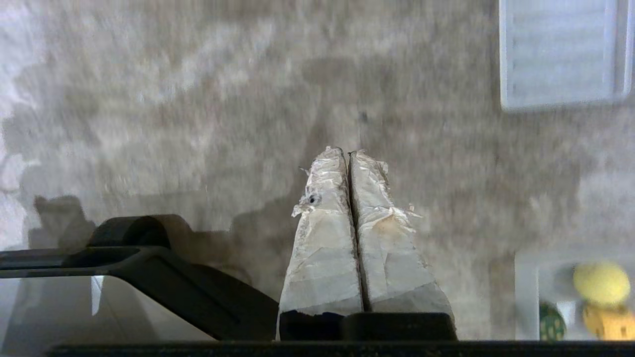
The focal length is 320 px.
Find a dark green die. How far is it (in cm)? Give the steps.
Pixel: (551, 323)
Edge pixels: (539, 321), (564, 321)
Size in the image = 564 - 539 = 25 px
Real size ≈ 3.7 cm
Depth = focal length × real size / size in the image = 320 × 3.7 / 25 = 47.4 cm
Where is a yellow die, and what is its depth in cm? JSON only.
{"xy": [609, 321], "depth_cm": 48.0}
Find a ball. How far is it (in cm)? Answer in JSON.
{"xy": [602, 284], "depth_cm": 47.0}
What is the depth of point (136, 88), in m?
0.522
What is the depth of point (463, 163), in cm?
50.5
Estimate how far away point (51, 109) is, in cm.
53.7
